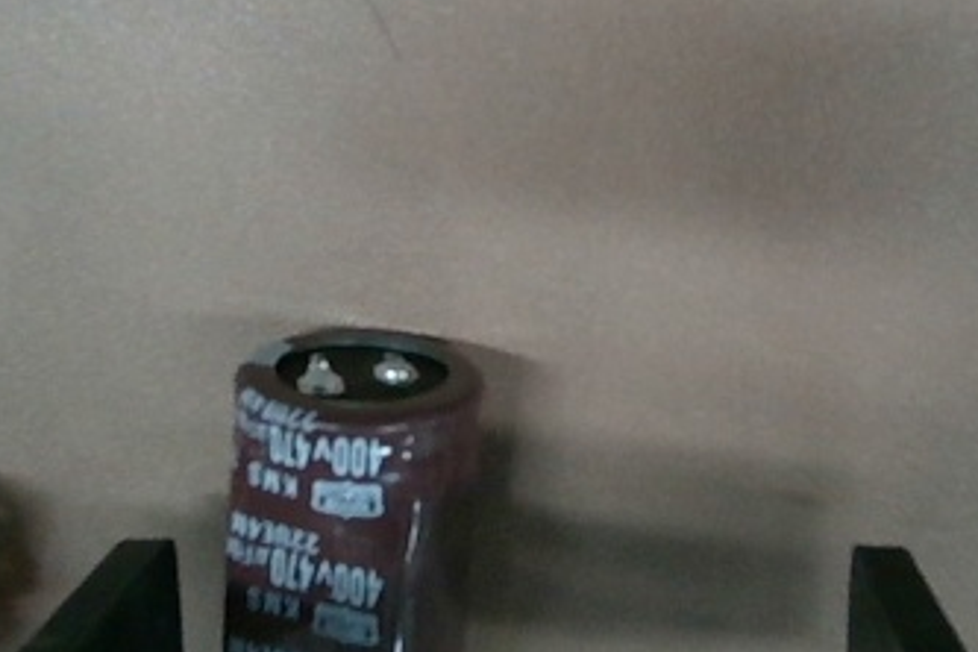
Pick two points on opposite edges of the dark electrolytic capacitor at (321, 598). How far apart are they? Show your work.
True size ≈ 2.8 cm
Edge pixels: (226, 593), (461, 606)
Apparent size = sqrt((461 - 226)^2 + (606 - 593)^2) = 235 px
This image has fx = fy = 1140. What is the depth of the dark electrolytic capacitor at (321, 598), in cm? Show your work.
Depth = focal length * true size / apparent size = 1140 * 2.8 / 235 = 13.6 cm
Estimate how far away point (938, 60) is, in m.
0.14
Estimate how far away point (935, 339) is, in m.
0.15
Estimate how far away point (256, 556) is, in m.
0.13
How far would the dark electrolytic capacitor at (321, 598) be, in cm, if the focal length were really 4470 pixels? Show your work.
Depth = focal length * true size / apparent size = 4470 * 2.8 / 235 = 53.3 cm
